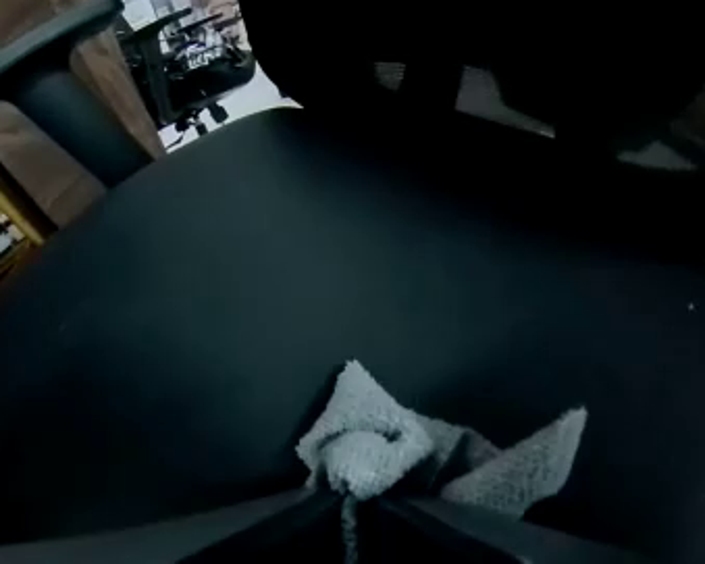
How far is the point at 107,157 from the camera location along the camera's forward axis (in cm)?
54.3

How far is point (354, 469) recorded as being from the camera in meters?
0.092

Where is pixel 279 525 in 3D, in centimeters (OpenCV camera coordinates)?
(-1.9, 6.2, 6.6)

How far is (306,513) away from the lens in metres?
0.074

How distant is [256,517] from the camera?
0.066 meters

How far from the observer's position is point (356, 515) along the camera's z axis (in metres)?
0.086

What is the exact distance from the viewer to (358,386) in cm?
12.1

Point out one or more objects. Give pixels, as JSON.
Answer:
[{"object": "crumpled grey cloth", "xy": [392, 444]}, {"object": "seat", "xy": [315, 265]}]

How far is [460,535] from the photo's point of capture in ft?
0.181

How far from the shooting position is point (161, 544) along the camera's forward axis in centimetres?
4.7
